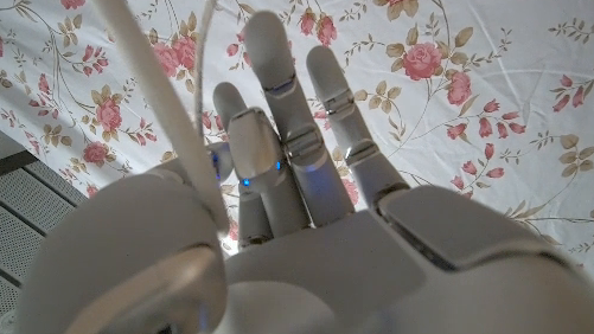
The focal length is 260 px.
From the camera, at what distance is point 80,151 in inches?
19.95

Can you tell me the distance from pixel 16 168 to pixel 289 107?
1.636 meters

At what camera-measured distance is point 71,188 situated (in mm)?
1207

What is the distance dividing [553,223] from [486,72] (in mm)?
255

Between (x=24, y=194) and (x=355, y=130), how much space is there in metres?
1.569

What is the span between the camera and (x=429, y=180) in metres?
0.462

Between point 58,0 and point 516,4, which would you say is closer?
point 516,4

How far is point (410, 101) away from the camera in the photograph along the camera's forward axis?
1.402 ft

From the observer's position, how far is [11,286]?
876 millimetres

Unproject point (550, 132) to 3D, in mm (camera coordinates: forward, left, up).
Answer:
(435, -362, 47)

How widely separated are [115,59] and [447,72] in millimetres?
556

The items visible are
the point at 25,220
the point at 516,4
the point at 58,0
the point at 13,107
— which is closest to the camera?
the point at 516,4

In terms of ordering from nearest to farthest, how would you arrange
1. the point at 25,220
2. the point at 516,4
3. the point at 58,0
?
the point at 516,4
the point at 58,0
the point at 25,220

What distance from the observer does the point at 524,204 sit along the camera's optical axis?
0.468 metres

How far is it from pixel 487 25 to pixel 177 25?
1.510 ft

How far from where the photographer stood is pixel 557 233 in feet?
1.588

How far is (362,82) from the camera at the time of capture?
0.424m

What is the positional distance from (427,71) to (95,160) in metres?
0.636

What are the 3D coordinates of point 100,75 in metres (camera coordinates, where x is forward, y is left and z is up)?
(0.459, 0.377, 0.162)

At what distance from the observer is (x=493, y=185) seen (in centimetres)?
45.9

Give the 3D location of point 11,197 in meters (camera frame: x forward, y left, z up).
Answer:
(1.011, 1.257, -0.123)

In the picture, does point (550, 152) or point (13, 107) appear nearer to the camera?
point (550, 152)
